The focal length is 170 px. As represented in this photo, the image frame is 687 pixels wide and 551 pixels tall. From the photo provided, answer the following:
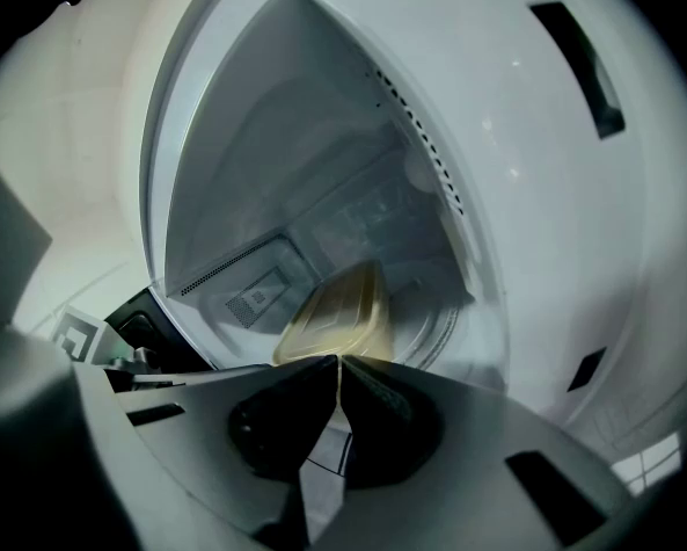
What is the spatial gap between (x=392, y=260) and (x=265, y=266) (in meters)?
0.241

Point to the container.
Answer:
(340, 314)

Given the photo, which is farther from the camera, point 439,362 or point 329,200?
point 329,200

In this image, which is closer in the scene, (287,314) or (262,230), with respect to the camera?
(262,230)

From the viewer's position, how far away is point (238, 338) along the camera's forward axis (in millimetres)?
242

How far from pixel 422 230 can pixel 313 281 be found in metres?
0.251

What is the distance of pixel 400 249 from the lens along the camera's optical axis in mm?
294

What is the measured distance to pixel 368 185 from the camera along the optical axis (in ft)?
0.870

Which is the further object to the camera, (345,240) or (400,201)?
(345,240)

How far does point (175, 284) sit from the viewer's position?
0.161 meters

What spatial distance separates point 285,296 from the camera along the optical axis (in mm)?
349

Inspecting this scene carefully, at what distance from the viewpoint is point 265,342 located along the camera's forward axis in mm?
270

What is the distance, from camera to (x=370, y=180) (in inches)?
10.26

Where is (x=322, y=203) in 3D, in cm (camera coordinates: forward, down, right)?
(31.5, -13.6, -3.9)

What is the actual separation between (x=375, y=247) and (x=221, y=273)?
0.263m

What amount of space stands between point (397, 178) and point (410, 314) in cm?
20.2

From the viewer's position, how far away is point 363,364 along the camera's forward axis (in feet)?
0.296

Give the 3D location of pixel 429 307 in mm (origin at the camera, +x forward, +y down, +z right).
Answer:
(168, 33, 87)
